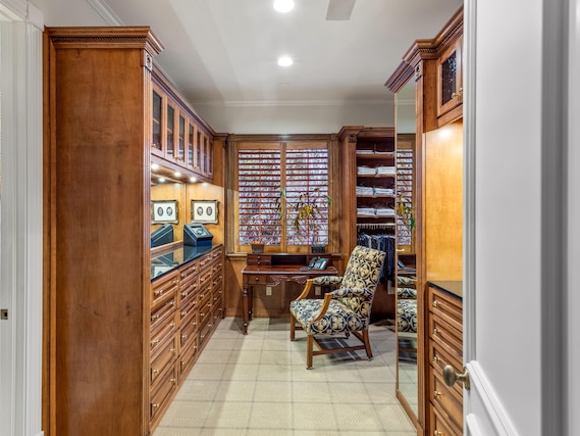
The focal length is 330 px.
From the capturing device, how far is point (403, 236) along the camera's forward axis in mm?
2400

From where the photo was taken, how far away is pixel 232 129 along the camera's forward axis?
14.5 ft

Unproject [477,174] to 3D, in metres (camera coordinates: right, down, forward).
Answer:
(0.48, -0.11, 0.86)

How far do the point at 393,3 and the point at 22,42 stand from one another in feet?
7.63

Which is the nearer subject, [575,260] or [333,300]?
[575,260]

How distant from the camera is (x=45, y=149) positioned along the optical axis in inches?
70.2

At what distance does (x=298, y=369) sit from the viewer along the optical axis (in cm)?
296

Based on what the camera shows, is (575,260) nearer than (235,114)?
Yes

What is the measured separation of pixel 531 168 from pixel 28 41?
2222mm

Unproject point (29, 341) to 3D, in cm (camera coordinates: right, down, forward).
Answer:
(-135, 64, 169)

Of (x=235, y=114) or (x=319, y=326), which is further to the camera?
(x=235, y=114)

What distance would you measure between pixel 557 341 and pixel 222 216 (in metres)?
3.91

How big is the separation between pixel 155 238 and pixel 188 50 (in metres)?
1.88

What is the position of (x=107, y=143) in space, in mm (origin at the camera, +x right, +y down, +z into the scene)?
(-1037, -423, 1869)

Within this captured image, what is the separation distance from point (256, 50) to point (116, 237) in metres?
2.08

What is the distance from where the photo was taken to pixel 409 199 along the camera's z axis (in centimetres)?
227

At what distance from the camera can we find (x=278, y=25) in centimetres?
261

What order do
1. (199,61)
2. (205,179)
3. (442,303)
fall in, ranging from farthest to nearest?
(205,179), (199,61), (442,303)

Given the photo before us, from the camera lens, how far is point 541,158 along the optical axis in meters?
0.53

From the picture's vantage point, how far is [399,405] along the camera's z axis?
2.44 meters

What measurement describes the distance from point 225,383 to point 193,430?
1.88 ft

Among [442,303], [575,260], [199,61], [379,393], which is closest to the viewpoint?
[575,260]

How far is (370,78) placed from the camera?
370 centimetres
